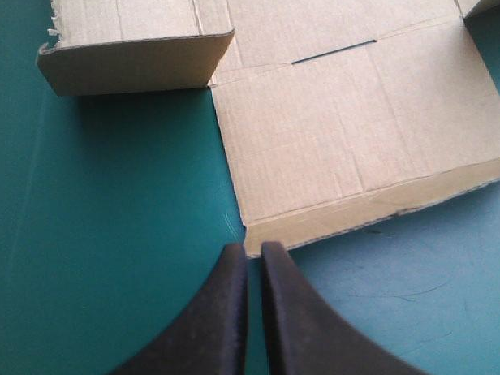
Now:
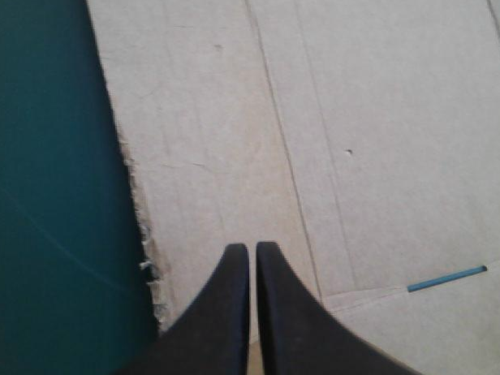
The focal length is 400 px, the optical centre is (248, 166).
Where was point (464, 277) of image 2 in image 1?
[350, 48]
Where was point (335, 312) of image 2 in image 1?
[223, 83]
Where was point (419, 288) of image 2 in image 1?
[303, 60]
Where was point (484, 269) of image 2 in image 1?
[373, 41]
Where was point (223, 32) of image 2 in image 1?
out of view
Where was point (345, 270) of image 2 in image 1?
[232, 53]
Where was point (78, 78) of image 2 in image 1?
out of view
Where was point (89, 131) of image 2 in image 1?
out of view
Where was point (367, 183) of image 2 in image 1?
out of view
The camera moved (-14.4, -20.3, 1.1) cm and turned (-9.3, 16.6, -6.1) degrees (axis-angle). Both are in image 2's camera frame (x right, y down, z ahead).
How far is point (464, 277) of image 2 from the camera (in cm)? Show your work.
Same point in image 1: (350, 48)
Lens distortion: small
With the camera's turn undone = (350, 48) rotated by (9.3, -16.6, 6.1) degrees = (250, -15)
Parallax in y = -15 - 277 = -292 px
Pixels from centre = -15 - 166 = -181 px
Depth = (focal length * move down - pixels from centre * move ahead) / parallax = (400 * (-20.3) - (-181) * 1.1) / (-292) = (-8120 - (-199.1)) / (-292) = -7920.9 / (-292) = 27.1 cm
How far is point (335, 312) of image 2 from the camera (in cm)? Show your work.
Same point in image 1: (223, 83)
Lens distortion: small
With the camera's turn undone = (223, 83) rotated by (9.3, -16.6, 6.1) degrees = (111, -5)
Parallax in y = -5 - 312 = -317 px
Pixels from centre = -5 - 166 = -171 px
Depth = (focal length * move down - pixels from centre * move ahead) / parallax = (400 * (-20.3) - (-171) * 1.1) / (-317) = (-8120 - (-188.1)) / (-317) = -7931.9 / (-317) = 25.0 cm
